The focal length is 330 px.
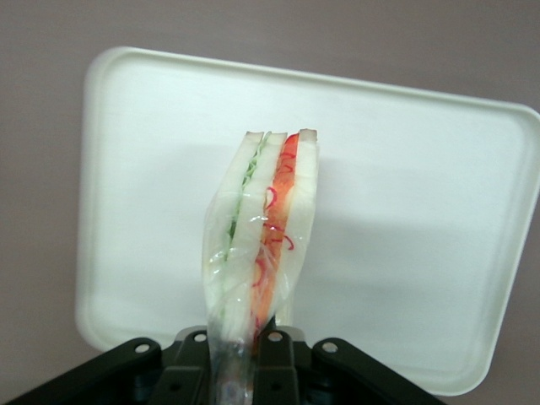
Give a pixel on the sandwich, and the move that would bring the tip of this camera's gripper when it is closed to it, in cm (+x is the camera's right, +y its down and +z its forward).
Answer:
[262,229], offset (0.8, -4.3, -2.8)

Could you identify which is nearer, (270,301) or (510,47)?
(270,301)

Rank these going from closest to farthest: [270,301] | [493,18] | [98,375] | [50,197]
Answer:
[98,375]
[270,301]
[493,18]
[50,197]

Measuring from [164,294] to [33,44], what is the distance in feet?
0.78

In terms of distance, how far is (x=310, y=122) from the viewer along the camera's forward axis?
0.905ft

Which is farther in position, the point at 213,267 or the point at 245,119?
the point at 245,119

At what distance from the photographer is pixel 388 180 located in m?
0.28

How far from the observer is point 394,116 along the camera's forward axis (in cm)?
27.5

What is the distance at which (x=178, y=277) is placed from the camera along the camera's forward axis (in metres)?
0.30

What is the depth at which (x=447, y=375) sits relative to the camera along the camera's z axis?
12.35 inches

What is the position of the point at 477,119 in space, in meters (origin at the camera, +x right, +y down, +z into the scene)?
(0.174, -0.074, 0.275)

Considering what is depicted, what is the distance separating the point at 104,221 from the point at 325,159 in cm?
20.3

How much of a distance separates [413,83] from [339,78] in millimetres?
62

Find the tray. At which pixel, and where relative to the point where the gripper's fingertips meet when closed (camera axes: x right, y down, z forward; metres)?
(422, 195), offset (0.143, -0.063, 0.122)

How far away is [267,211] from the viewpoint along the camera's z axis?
13.8 centimetres

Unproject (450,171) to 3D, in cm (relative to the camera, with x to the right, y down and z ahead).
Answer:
(15.5, -3.1, 28.2)

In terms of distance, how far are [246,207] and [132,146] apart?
0.611ft

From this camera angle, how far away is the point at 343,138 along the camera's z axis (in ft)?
0.91

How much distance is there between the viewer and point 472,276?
0.30m
